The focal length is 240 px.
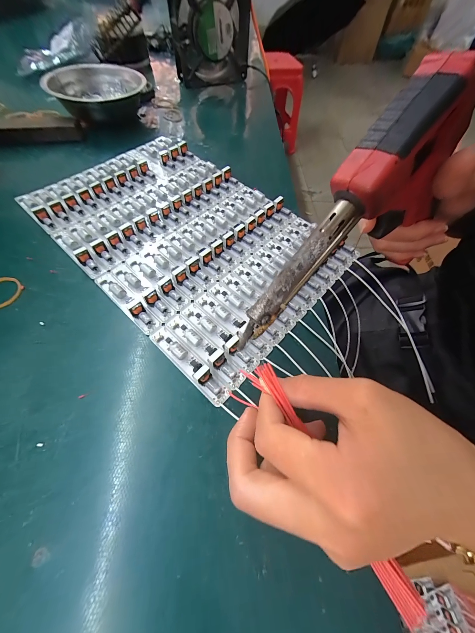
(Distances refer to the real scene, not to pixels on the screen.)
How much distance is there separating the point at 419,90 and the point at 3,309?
1.008ft

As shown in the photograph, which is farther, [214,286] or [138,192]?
[138,192]

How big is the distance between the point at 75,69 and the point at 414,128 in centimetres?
49.1

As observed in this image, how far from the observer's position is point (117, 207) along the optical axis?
25.7cm

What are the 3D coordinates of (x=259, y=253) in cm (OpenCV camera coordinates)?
(2.1, -6.1, 23.1)

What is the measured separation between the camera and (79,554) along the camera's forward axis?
0.414ft

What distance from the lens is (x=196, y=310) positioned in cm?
19.8

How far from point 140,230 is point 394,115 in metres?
0.209

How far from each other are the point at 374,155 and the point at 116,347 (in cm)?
20.2

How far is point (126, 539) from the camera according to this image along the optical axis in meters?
0.130

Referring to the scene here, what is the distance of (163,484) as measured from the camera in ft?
0.465

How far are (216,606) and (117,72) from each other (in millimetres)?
594

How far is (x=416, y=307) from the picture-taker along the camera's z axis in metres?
0.300

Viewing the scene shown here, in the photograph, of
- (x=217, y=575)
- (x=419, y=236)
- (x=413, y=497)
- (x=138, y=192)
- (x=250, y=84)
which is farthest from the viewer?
(x=250, y=84)

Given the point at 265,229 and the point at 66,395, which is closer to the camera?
the point at 66,395

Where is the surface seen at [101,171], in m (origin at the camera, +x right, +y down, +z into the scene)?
(-0.162, -0.173, 0.289)

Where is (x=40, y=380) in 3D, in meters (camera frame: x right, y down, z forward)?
(-0.138, 0.045, 0.169)

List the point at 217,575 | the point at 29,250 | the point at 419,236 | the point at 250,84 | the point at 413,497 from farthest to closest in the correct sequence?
the point at 250,84, the point at 29,250, the point at 419,236, the point at 217,575, the point at 413,497

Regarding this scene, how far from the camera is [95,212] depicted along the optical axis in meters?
0.254

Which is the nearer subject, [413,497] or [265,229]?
[413,497]

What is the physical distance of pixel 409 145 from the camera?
0.395ft

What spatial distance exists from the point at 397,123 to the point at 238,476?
0.192 m

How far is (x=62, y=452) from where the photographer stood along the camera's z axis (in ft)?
0.487
